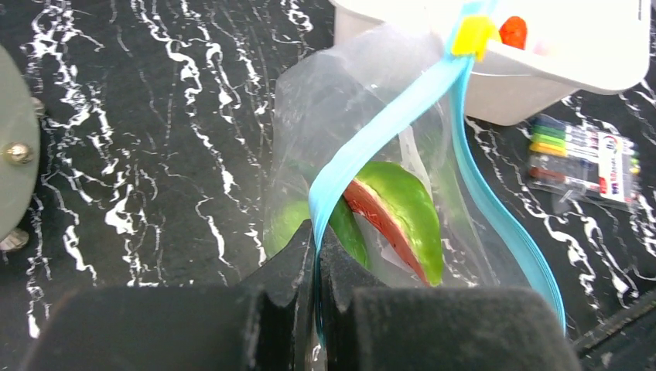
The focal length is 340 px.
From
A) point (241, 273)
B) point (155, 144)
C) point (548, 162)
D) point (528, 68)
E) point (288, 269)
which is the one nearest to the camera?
point (288, 269)

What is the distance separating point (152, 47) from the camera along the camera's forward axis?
1.414 feet

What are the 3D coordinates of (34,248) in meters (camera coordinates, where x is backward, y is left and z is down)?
(-0.353, 0.307, 0.064)

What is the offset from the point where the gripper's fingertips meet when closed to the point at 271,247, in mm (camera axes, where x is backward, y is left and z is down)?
(-224, 55, 47)

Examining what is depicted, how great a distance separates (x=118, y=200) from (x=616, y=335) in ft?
1.93

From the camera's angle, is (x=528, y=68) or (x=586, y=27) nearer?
(x=528, y=68)

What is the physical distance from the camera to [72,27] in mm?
429

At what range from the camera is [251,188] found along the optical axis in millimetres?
392

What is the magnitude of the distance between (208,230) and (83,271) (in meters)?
0.13

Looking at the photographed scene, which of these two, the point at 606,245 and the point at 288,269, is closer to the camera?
the point at 288,269

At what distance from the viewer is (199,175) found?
0.39 m

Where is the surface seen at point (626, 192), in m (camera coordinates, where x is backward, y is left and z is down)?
(-0.418, -0.386, 0.005)

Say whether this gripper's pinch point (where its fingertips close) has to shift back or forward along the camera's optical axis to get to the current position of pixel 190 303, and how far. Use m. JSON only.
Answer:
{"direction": "back", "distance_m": 0.116}

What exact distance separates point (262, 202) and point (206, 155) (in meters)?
0.09

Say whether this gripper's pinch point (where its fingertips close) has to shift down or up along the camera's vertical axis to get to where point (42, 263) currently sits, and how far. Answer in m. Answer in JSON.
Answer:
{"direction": "down", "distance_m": 0.060}

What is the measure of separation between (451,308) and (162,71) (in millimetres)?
474

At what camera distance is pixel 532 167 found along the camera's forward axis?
42.4 cm

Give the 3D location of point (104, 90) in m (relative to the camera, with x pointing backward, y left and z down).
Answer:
(-0.409, 0.268, -0.122)

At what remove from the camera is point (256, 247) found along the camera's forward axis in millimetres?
374

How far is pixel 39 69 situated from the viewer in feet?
1.34

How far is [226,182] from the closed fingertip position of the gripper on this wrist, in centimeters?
26.6

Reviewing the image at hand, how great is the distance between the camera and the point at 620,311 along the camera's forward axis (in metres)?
0.39

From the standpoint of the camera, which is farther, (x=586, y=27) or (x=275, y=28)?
(x=275, y=28)

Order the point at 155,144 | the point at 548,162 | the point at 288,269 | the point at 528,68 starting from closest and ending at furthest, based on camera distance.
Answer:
1. the point at 288,269
2. the point at 528,68
3. the point at 155,144
4. the point at 548,162

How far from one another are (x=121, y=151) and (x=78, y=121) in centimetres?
6.7

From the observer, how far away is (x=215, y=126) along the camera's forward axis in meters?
0.41

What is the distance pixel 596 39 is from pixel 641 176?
0.22m
